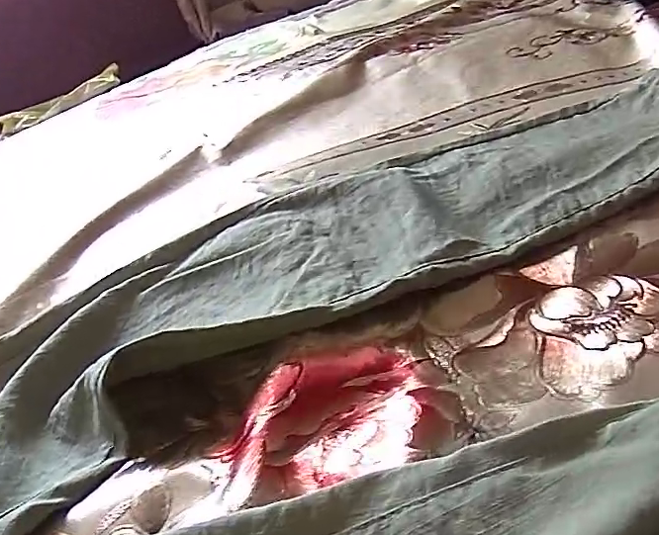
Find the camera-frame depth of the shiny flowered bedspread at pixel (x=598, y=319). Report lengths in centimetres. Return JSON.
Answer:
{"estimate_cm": 28.1}
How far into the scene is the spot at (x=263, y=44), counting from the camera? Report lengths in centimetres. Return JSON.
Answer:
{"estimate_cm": 99.0}
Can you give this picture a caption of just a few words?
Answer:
Grey-green cloth on a sunlit floral cover
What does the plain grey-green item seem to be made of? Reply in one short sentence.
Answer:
It seems to be made of a thin woven fabric.
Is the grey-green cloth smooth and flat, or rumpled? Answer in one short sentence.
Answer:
It is rumpled, with creases and folds.
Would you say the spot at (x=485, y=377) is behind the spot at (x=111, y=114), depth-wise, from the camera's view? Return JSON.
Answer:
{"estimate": false}
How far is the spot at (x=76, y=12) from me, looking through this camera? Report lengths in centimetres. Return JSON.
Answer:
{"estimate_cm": 192.3}
